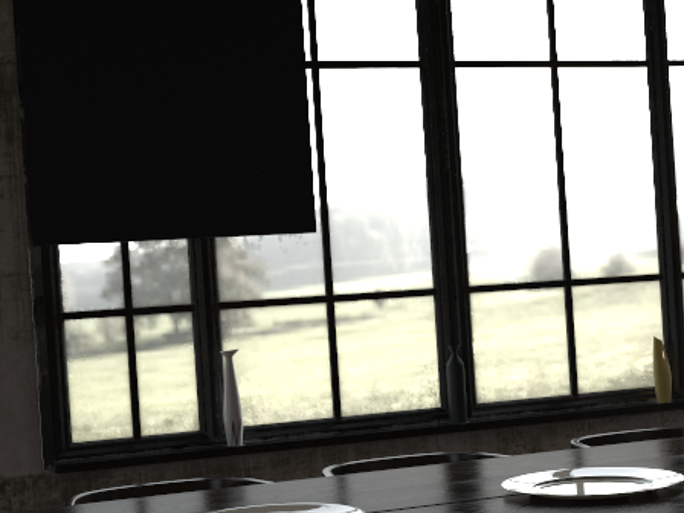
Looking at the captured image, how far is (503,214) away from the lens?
6293 mm

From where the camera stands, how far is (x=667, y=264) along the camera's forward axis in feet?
21.5

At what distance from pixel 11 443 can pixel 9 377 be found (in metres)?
0.26

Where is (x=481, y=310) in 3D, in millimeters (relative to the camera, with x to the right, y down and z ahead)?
(645, 251, 6235)

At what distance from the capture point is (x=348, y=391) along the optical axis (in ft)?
19.7

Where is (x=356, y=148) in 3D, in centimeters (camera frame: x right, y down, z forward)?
(7, -48, 607)

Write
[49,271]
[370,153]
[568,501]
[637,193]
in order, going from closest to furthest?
[568,501]
[49,271]
[370,153]
[637,193]

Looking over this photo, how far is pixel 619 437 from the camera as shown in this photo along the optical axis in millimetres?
5390

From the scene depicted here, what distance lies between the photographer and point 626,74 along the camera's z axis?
6547mm

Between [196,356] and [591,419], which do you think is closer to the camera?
[196,356]

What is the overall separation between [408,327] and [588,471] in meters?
2.03

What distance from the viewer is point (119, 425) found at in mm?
5661

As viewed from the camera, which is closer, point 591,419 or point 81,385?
point 81,385

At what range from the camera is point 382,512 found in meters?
3.76

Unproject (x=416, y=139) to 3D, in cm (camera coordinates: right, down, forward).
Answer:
(34, -53, 616)

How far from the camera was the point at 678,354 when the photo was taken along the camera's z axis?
21.4ft

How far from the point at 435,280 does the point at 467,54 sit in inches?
41.6

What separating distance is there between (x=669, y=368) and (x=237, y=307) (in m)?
2.11

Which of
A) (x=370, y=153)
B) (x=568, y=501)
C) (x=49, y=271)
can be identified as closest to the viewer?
(x=568, y=501)

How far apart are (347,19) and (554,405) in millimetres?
2020

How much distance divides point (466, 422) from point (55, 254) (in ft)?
6.39

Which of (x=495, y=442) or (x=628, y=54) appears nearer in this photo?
(x=495, y=442)

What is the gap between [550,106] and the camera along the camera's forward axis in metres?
6.40
